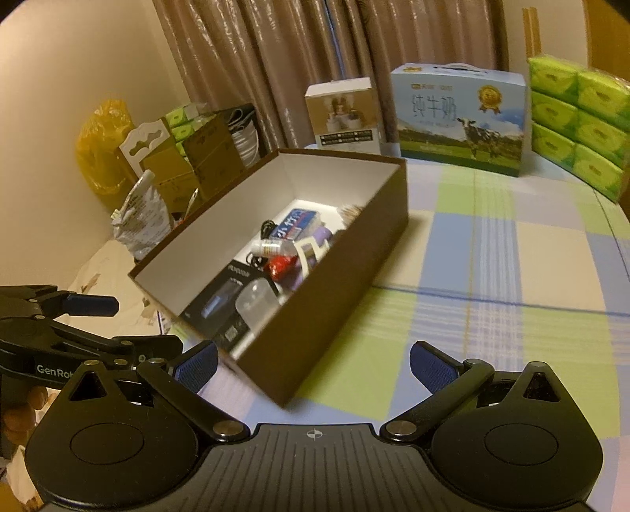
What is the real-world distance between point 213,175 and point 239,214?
33.13 inches

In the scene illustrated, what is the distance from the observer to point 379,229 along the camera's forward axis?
14.29 inches

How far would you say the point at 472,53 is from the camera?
3.072ft

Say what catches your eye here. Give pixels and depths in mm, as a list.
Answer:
- brown box (354, 252): 323 mm

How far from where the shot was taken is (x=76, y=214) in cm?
116.1

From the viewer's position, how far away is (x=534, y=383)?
6.7cm

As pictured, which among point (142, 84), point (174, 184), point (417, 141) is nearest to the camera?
point (417, 141)

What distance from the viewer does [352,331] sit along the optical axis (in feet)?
1.15

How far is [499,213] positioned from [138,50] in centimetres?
204.3

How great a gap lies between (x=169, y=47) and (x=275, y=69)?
2.647 feet

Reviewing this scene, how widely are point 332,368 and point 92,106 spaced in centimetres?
175.6

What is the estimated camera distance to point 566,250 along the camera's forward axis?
333 mm

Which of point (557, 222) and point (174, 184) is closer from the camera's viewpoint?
point (557, 222)

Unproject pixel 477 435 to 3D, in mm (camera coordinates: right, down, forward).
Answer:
(35, 35, 50)

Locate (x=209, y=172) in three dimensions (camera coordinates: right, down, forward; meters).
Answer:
(-0.446, -0.426, 1.151)

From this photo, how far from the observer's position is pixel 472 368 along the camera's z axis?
8.1 centimetres

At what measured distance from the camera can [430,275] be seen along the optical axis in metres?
0.38

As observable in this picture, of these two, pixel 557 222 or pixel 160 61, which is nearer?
pixel 557 222
